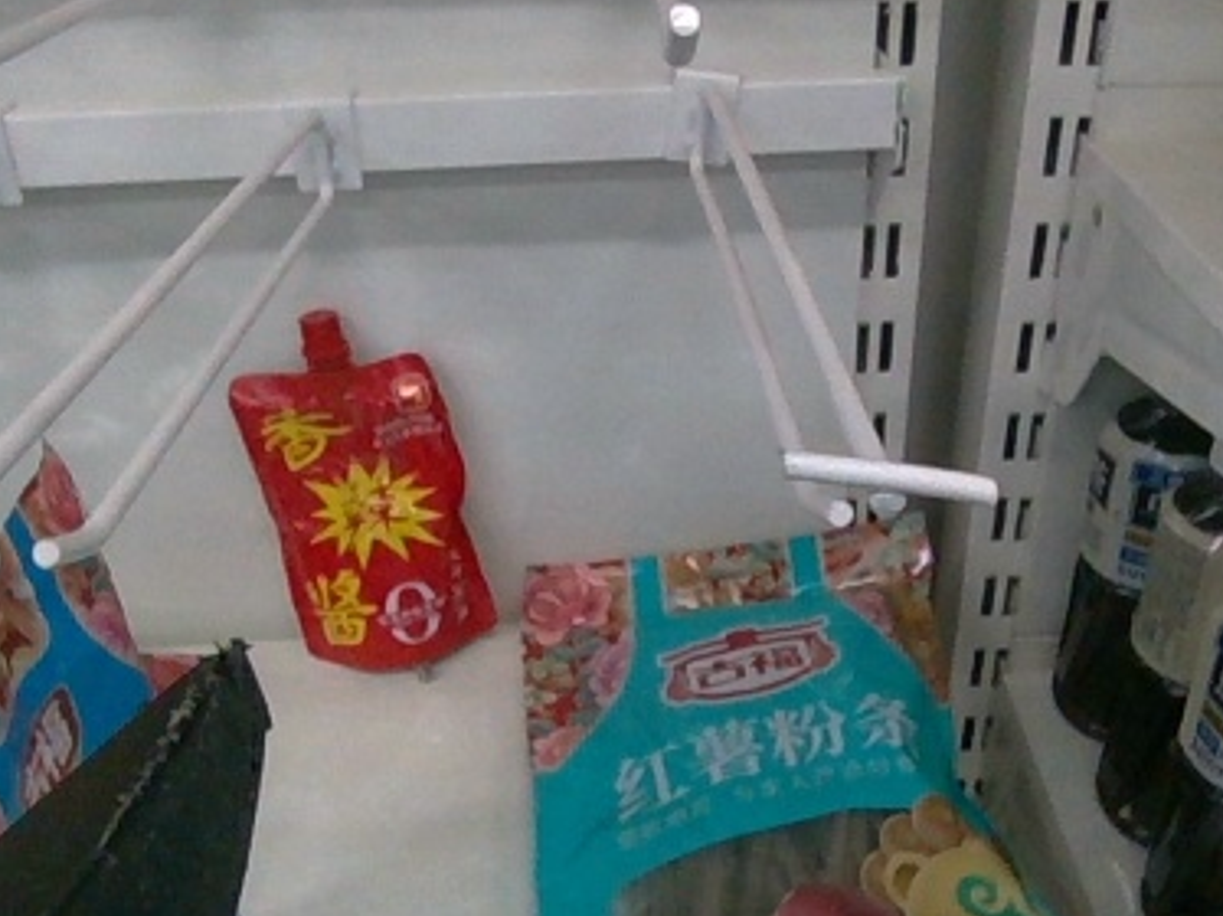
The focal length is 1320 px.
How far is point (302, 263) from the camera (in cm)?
55.7
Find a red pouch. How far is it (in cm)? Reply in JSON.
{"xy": [354, 446], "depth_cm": 59.4}
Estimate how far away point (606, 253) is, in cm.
57.4
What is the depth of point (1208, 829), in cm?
51.6
